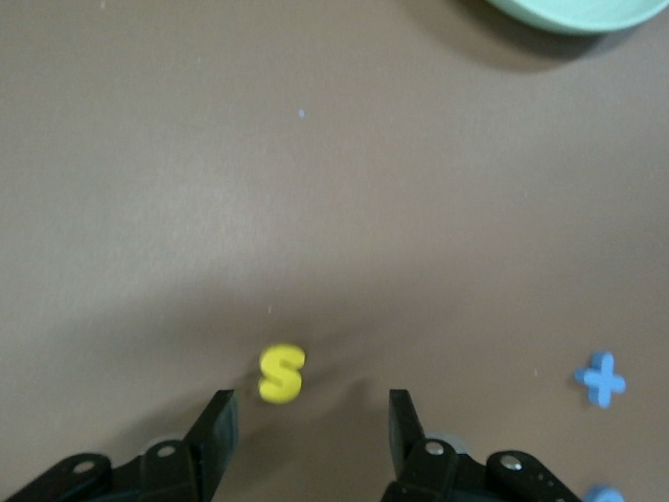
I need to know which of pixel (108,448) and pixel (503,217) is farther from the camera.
Pixel (503,217).

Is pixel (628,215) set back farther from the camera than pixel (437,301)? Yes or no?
Yes.

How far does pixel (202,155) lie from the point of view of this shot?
18.7 cm.

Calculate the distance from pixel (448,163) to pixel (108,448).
21.3 cm.

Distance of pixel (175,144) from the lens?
18.4 cm.

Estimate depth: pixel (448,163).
22.1 cm.

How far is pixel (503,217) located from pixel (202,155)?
16.4 cm.

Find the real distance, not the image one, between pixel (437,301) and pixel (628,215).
14.5 cm.

